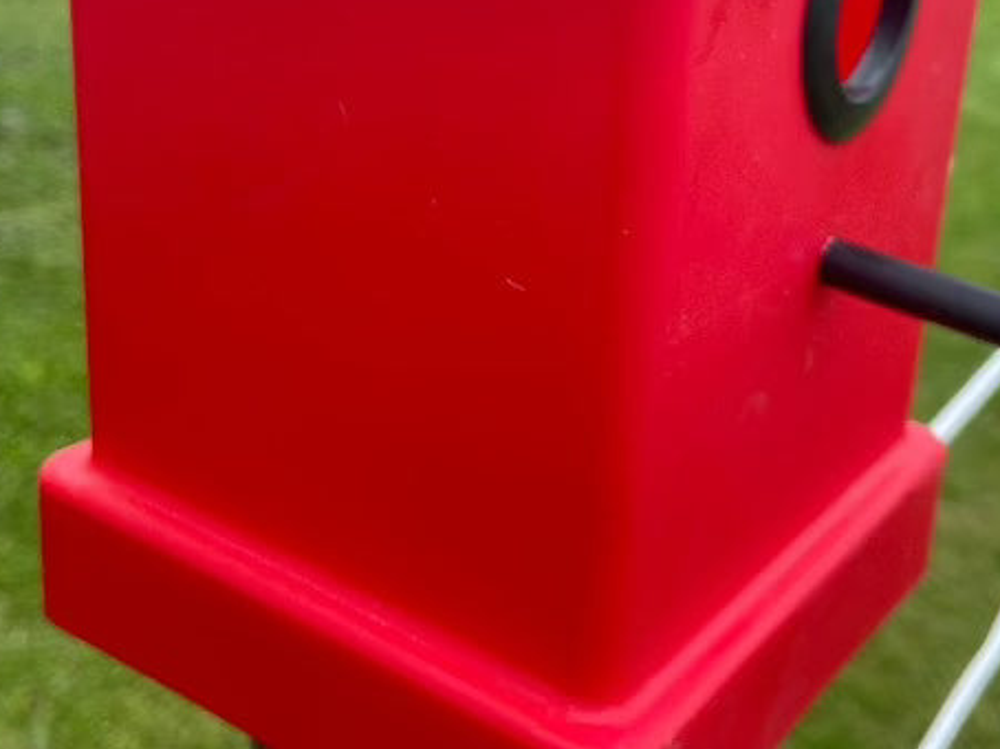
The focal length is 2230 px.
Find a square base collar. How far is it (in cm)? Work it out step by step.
Position in the image: (472, 710)
Edges: (49, 611), (802, 710)
Size in the image = √((802 − 49)² + (710 − 611)²) = 759 px
Physical size ≈ 14.2 cm
Distance = focal length × physical size ÷ size in the image = 2230 × 14.2 ÷ 759 = 41.7 cm
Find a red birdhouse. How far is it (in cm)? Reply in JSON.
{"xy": [516, 172], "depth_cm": 37.4}
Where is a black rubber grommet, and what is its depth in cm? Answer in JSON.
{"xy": [893, 18], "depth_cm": 43.5}
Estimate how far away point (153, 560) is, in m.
0.442
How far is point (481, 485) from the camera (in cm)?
39.7
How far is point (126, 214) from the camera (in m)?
0.436
